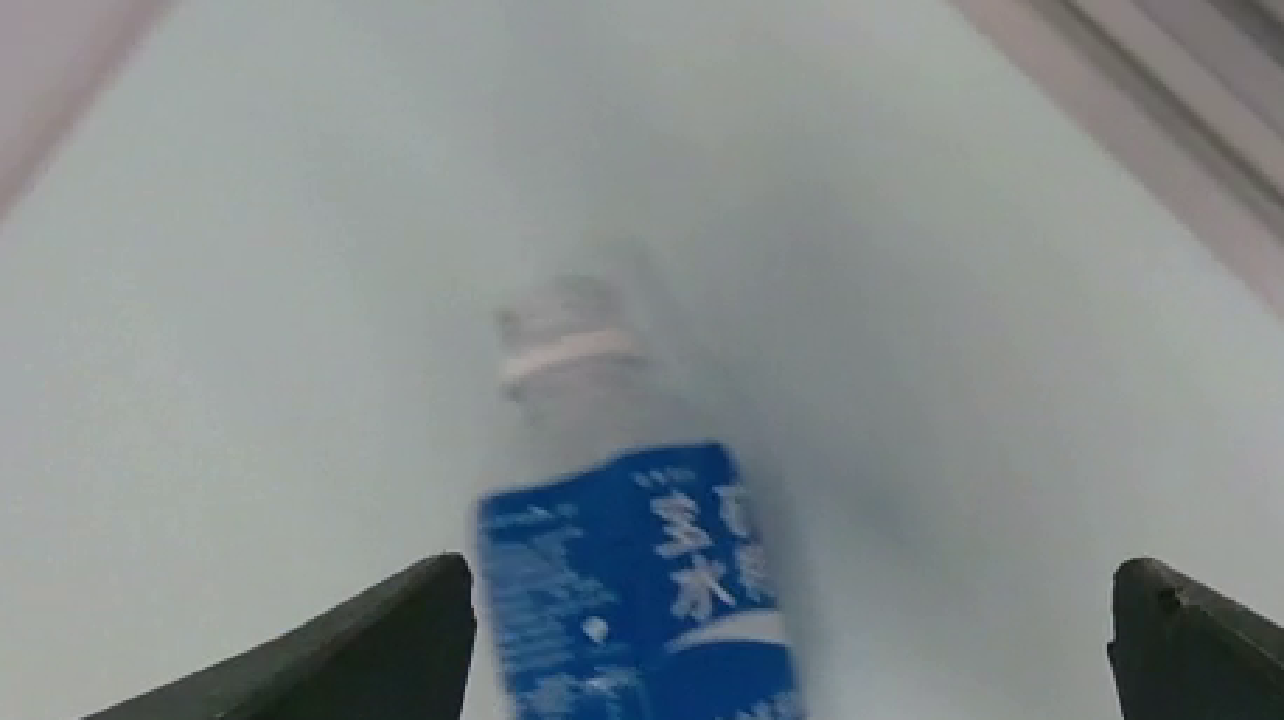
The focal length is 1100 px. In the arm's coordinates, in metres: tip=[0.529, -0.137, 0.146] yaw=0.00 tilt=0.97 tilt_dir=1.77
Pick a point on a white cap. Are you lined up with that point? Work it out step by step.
White cap: at (570, 320)
Where the gripper would land if lowered straight down: (933, 549)
Error right in the picture ~ -0.094 m
Error up in the picture ~ 0.060 m
Picture right, in the arm's axes = (cos(yaw), sin(yaw)) = (cos(0.00), sin(0.00)) = (1.000, 0.000)
Picture up, in the arm's axes = (-sin(yaw), cos(yaw)) = (0.000, 1.000)
Move = error right * picture right + error up * picture up = -0.094 * (1.000, 0.000) + 0.060 * (0.000, 1.000) = (-0.094, 0.060) m
New position = tip + move = (0.529, -0.137) + (-0.094, 0.060) = (0.435, -0.077) m
Distance to move = sqrt((-0.094)**2 + 0.060**2) = 0.112 m
Lined up (within 0.02 m)? 0.112 >= 0.02, so no
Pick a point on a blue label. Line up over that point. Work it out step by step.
Blue label: at (637, 631)
Where the gripper would land if lowered straight down: (933, 549)
Error right in the picture ~ -0.047 m
Error up in the picture ~ -0.014 m
Picture right, in the arm's axes = (cos(yaw), sin(yaw)) = (cos(0.00), sin(0.00)) = (1.000, 0.000)
Picture up, in the arm's axes = (-sin(yaw), cos(yaw)) = (0.000, 1.000)
Move = error right * picture right + error up * picture up = -0.047 * (1.000, 0.000) + (-0.014) * (0.000, 1.000) = (-0.047, -0.014) m
New position = tip + move = (0.529, -0.137) + (-0.047, -0.014) = (0.482, -0.151) m
Distance to move = sqrt((-0.047)**2 + (-0.014)**2) = 0.049 m
Already lined up (within 0.02 m)? 0.049 >= 0.02, so no
